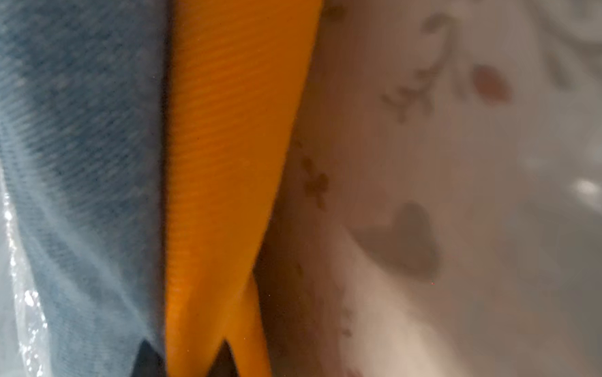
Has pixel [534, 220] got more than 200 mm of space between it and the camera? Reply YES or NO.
NO.
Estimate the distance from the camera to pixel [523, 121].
64 mm.
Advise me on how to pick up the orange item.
Pinch a fold and lift gently
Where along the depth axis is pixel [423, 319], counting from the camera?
91 mm.
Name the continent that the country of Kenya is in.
Kenya is in Africa.
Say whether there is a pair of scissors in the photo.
No, none is visible
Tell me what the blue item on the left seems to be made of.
Denim-like woven fabric
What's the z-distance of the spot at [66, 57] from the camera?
62 mm.
